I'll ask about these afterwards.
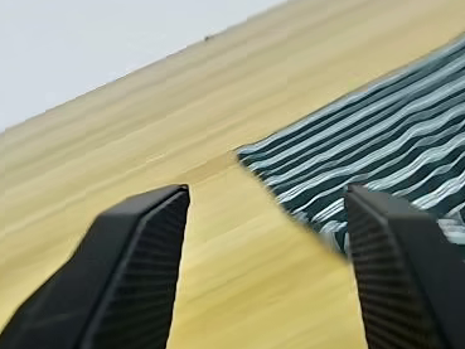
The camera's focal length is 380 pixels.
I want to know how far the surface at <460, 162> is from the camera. 0.259 metres
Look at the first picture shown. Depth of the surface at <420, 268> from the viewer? 0.062 metres
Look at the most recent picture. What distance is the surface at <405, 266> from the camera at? 0.063 metres
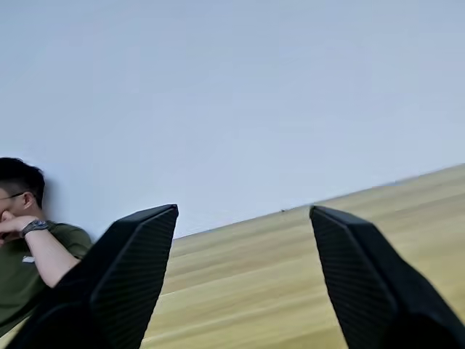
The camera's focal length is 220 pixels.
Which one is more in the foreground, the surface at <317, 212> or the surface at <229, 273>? the surface at <317, 212>
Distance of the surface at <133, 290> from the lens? 0.064 metres
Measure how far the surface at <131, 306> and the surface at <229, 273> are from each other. 0.458 metres
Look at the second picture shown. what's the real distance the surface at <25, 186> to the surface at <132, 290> 0.900 metres
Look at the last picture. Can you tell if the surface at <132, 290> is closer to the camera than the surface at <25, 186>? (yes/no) yes
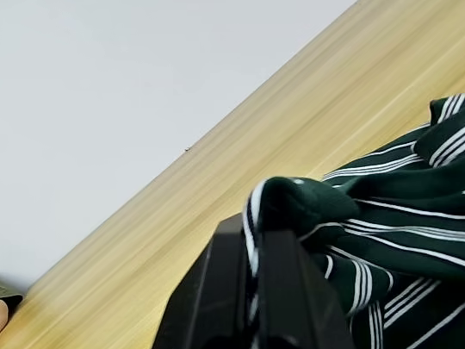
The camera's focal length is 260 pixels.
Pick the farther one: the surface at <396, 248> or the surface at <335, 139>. the surface at <335, 139>
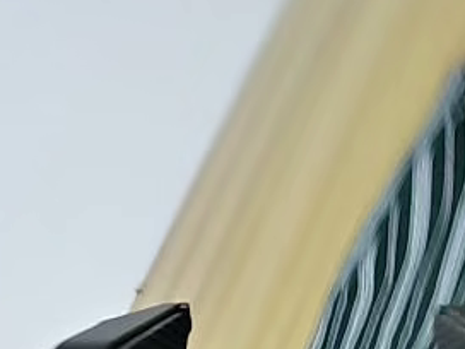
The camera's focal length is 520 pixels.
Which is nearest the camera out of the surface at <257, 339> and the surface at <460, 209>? the surface at <460, 209>
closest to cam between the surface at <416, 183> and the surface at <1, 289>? the surface at <416, 183>
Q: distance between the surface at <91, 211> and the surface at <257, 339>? 0.392 metres
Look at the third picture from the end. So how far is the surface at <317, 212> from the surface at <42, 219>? 0.927 metres
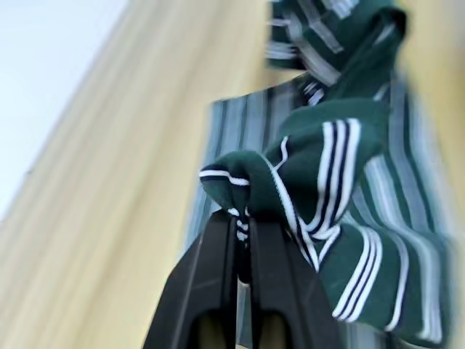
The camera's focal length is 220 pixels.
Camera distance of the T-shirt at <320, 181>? 0.079 metres
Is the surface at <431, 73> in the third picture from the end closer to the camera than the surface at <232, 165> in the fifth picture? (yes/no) no
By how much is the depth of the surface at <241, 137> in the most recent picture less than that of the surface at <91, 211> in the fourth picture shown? 0.456 metres
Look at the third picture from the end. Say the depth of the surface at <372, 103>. 0.293 metres
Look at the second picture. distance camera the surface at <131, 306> 0.062 metres
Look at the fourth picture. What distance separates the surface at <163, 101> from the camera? 0.811 metres
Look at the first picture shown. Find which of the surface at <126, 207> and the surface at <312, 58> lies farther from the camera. the surface at <312, 58>
